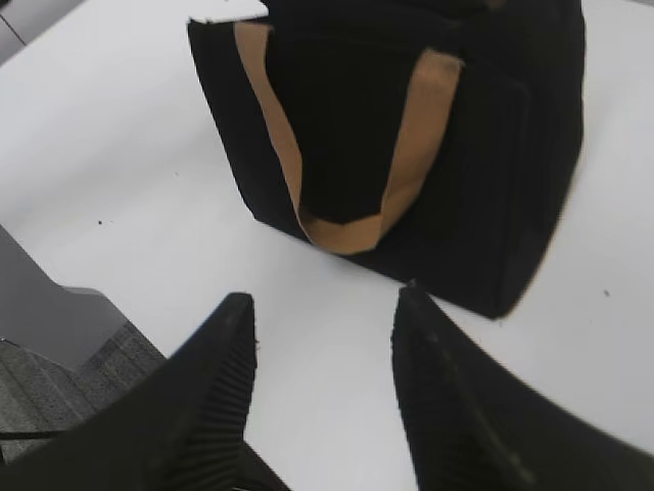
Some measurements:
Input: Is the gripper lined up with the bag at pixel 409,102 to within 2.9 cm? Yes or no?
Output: No
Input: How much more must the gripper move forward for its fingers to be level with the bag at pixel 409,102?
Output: Along the tool axis, the bag at pixel 409,102 sits beyond the tool tip by 18.8 cm.
